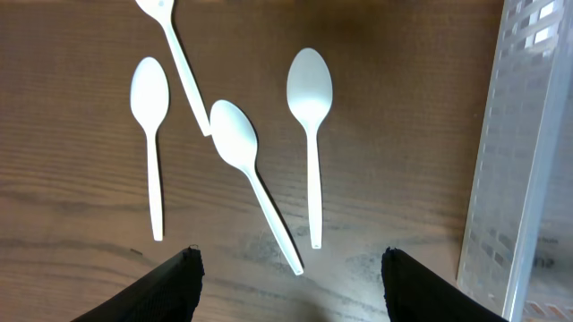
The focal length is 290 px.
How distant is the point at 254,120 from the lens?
25.1 centimetres

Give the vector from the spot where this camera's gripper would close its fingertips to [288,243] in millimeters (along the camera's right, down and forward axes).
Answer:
(1, 40, 165)

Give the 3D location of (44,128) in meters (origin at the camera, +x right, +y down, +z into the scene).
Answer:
(-0.240, -0.033, 0.282)

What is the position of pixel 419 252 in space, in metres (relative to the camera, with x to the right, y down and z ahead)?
(0.111, 0.077, 0.245)

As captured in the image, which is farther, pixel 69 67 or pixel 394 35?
pixel 69 67

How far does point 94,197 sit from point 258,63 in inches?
8.14

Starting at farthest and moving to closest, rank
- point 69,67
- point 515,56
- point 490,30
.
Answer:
1. point 69,67
2. point 490,30
3. point 515,56

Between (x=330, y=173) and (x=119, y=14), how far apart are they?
0.767 ft

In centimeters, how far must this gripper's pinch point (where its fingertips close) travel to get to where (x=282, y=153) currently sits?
16.1

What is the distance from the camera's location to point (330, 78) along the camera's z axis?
9.37 inches

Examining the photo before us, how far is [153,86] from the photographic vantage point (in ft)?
0.849

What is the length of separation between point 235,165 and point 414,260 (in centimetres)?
19.6

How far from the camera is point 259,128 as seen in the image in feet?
0.825

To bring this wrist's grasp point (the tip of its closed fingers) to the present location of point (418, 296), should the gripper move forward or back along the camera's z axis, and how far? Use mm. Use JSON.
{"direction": "back", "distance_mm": 25}

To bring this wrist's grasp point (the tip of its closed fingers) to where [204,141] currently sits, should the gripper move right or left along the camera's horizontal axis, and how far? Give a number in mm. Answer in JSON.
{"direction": "left", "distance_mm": 74}

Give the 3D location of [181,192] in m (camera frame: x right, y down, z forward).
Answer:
(-0.100, 0.029, 0.270)

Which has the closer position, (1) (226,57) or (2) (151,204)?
(1) (226,57)

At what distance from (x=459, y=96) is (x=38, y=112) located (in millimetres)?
382

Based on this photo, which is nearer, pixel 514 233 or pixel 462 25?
pixel 514 233

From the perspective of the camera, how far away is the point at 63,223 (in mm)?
293

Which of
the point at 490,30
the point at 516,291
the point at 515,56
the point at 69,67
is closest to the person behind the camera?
the point at 516,291

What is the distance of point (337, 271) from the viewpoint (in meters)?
0.258

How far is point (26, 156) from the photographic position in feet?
0.950

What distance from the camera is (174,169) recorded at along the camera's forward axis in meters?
0.268

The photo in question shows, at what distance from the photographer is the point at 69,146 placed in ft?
0.921

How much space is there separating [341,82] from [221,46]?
0.349ft

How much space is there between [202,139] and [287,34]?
0.116m
